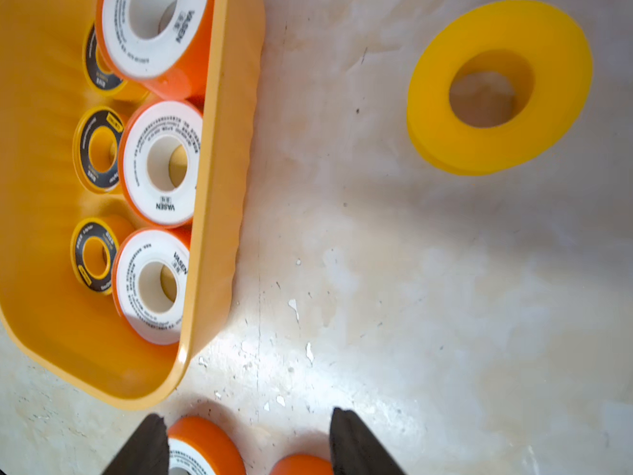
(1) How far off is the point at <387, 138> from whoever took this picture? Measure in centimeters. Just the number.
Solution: 17.7
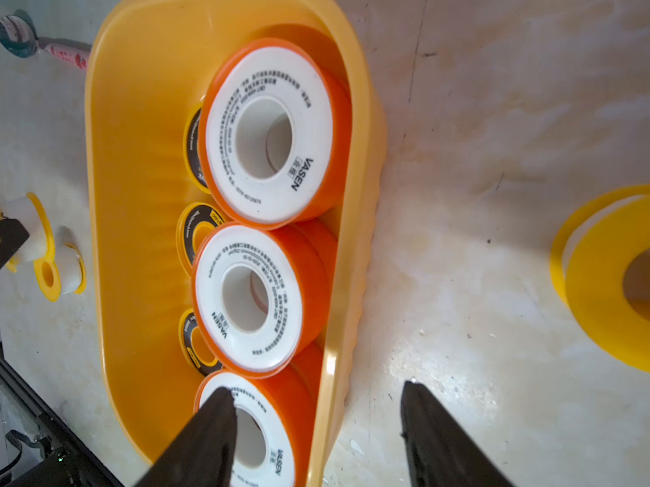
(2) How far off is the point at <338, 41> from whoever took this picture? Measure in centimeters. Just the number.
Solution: 9.0
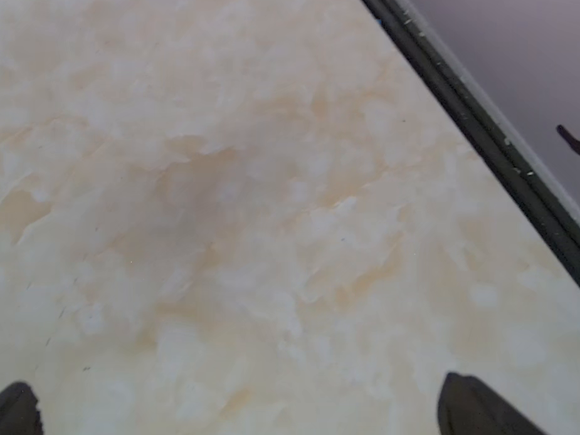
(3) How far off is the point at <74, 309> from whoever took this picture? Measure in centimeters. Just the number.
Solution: 23.9
